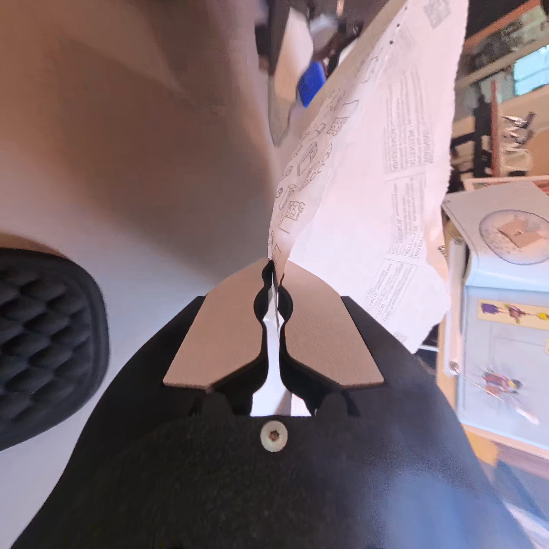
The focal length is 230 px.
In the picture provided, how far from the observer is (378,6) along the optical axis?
7.20 inches

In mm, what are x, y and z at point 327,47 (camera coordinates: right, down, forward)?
(47, -201, 205)

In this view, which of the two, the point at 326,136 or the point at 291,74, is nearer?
the point at 326,136

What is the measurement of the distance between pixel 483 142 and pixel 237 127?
2.221 meters

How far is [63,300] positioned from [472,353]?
457 millimetres

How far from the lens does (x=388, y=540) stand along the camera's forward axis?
0.037m

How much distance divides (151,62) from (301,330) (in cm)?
29.2

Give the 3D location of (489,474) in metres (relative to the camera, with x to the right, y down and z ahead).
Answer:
(0.399, 0.370, 0.427)

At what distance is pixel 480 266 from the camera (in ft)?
1.004

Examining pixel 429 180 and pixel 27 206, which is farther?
pixel 27 206

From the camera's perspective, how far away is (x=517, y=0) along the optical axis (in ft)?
6.734

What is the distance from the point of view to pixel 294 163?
129mm

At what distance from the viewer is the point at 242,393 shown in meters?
0.071

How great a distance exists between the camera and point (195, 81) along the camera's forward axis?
0.817 ft

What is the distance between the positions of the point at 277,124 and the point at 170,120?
0.352ft

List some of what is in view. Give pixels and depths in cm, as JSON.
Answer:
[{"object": "light blue picture box", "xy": [505, 326], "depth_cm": 31.1}]

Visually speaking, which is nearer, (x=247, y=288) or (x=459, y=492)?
(x=459, y=492)

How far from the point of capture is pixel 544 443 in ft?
0.882
